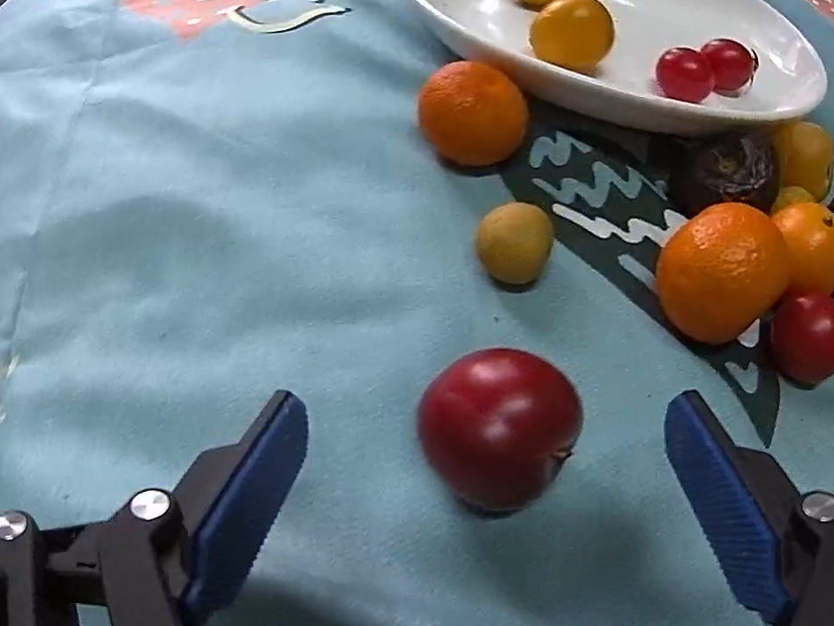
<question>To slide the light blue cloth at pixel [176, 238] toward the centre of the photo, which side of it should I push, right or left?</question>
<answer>Left</answer>
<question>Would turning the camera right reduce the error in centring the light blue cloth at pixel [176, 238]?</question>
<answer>No</answer>
